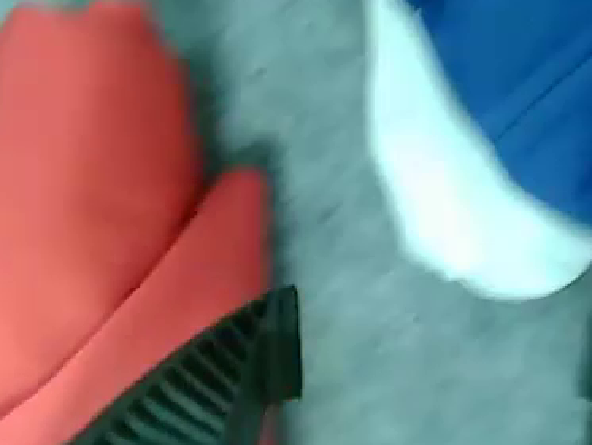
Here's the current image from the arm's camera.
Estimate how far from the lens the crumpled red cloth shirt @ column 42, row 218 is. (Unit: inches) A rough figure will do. 8 in
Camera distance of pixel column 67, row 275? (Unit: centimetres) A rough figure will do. 21 cm
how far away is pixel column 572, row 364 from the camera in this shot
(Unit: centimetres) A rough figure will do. 23 cm
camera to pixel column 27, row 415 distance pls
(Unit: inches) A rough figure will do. 8 in
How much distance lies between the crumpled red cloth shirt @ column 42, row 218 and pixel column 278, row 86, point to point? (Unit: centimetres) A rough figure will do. 8 cm
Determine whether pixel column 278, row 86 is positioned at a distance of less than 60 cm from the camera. yes
